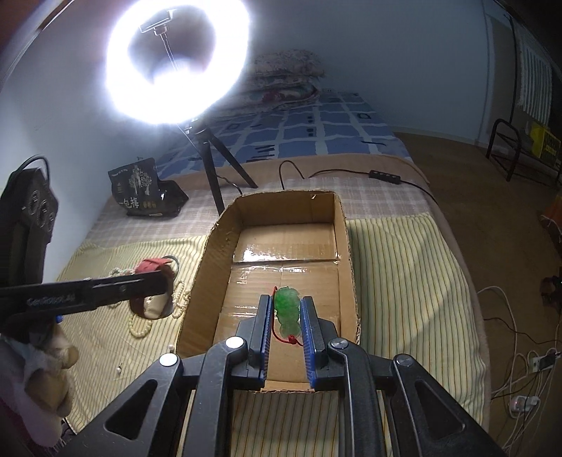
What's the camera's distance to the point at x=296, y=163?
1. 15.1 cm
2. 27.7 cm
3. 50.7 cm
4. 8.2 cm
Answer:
3
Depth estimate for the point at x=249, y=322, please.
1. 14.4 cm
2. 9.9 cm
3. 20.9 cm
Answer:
2
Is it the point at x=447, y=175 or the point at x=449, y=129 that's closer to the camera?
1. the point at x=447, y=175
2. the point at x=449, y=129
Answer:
1
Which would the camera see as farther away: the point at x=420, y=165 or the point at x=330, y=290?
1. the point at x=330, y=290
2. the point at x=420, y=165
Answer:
2
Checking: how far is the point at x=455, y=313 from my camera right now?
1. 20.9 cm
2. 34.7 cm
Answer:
1
